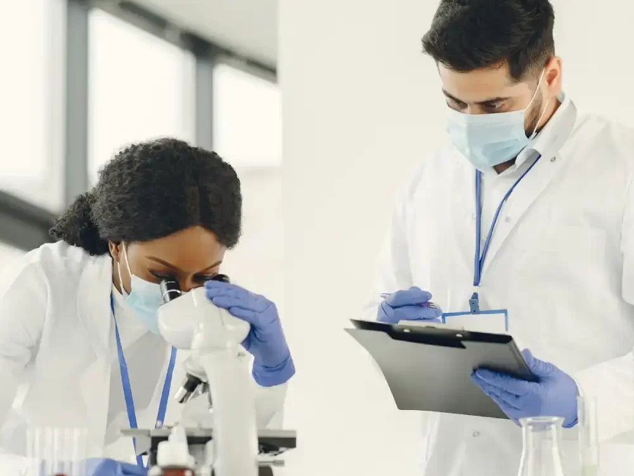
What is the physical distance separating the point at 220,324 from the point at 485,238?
81cm

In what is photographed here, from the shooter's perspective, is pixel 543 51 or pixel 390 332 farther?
pixel 543 51

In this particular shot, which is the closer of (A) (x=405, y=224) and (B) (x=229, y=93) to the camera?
(A) (x=405, y=224)

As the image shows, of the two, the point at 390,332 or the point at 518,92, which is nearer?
the point at 390,332

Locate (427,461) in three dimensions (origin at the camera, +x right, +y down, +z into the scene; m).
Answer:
(0.23, 0.47, 2.04)

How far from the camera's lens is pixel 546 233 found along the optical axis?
6.49ft

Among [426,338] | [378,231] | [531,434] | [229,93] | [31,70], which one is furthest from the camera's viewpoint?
[229,93]

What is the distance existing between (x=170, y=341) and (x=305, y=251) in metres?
1.86

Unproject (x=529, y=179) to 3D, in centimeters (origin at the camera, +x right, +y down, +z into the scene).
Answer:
(44, -12, 202)

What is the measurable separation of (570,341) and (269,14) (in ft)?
11.4

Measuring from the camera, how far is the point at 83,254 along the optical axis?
2150 mm

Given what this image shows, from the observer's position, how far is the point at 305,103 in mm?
3334

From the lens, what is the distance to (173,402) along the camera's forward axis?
2.01 metres

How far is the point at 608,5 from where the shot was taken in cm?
286

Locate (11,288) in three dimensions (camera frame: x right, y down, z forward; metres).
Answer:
(-0.62, 0.10, 1.99)

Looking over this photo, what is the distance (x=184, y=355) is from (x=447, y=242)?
61cm

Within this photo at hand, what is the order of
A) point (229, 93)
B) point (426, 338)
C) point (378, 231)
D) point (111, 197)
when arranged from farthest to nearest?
point (229, 93) → point (378, 231) → point (111, 197) → point (426, 338)

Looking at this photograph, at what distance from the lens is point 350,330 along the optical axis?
1.67m

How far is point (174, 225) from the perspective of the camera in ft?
6.25

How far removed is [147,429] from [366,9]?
2.19 meters

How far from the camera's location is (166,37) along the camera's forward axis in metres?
5.24

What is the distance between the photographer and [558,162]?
203 cm

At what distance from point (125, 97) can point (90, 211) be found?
3.03m
